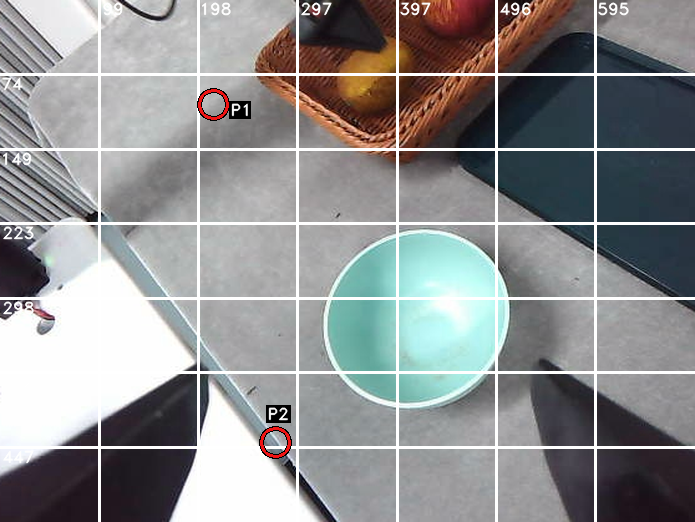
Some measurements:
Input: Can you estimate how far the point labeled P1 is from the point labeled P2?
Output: 36.1 centimeters
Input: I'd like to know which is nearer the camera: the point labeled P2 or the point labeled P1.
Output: the point labeled P2
